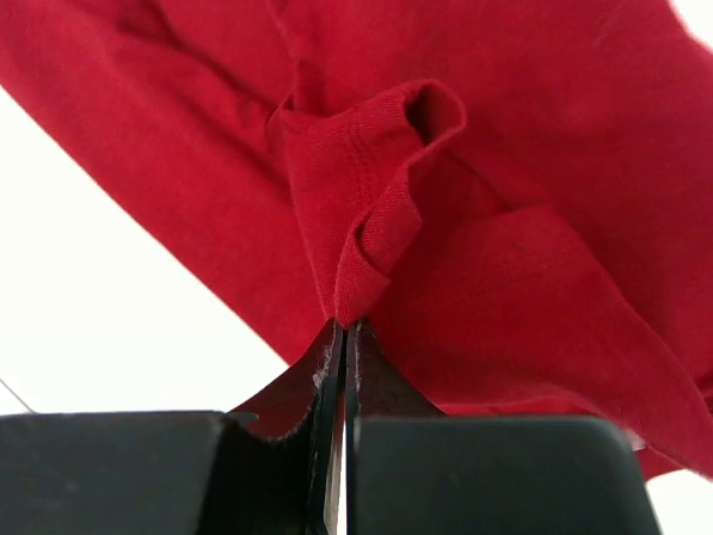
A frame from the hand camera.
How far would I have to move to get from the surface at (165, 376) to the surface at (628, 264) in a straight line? 11.2 in.
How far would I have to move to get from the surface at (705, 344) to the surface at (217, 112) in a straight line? 9.5 in.
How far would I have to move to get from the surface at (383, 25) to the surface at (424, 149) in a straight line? 2.4 in.
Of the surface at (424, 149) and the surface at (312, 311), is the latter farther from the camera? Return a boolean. True
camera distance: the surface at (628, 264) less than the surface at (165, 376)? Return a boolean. True
